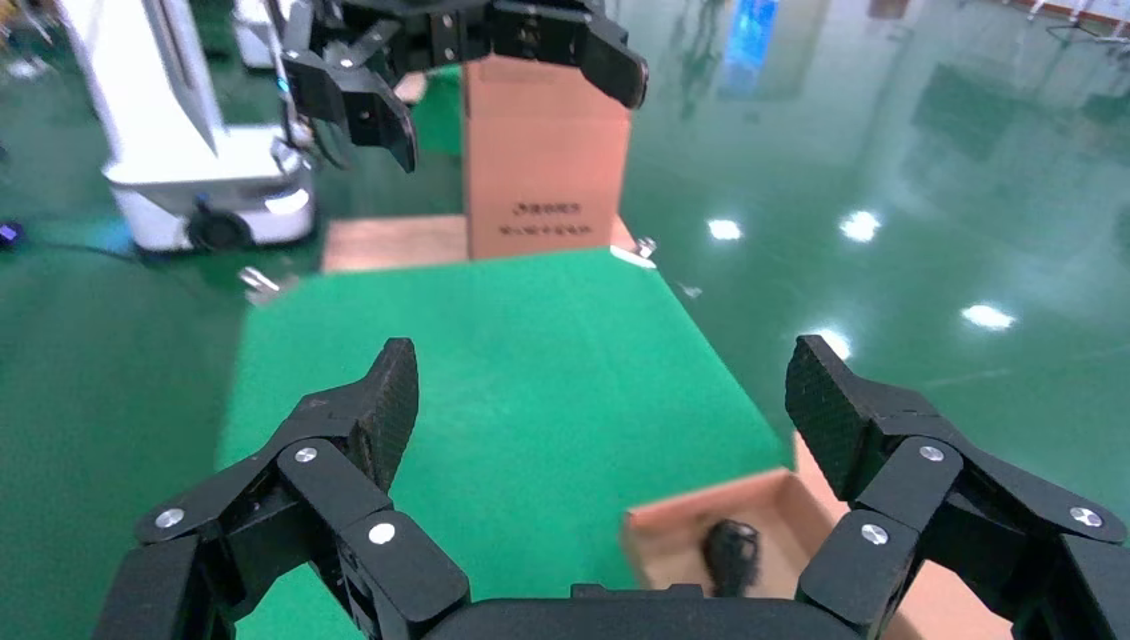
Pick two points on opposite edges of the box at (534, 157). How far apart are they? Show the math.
Actual span ≈ 38.9 cm
Endpoints: (465, 157), (625, 157)
Span in the image = 625 - 465 = 160 px
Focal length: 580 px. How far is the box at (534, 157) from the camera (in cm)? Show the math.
Depth = focal length * actual span / span in the image = 580 * 38.9 / 160 = 141.0 cm
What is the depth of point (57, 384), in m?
1.498
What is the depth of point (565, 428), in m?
0.645
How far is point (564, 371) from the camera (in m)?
0.715
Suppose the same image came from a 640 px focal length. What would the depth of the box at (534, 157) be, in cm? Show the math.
Depth = focal length * actual span / span in the image = 640 * 38.9 / 160 = 155.6 cm
